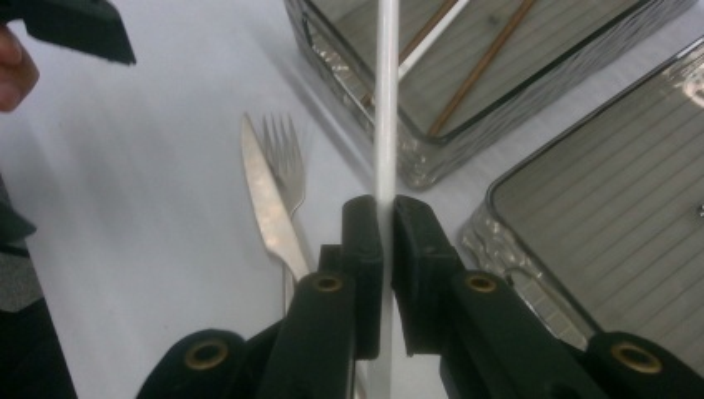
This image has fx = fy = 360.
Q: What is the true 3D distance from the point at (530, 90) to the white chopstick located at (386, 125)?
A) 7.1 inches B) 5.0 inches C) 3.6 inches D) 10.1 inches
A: B
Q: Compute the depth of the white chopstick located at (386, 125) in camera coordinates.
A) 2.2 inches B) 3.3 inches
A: B
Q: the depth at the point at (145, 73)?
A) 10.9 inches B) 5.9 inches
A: A
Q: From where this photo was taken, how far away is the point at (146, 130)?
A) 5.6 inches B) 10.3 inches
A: B
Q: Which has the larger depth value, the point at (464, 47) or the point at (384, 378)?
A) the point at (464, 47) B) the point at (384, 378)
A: A
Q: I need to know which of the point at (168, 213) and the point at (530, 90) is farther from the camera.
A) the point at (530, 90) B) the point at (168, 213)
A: B
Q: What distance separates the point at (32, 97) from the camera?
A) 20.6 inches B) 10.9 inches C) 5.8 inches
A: B
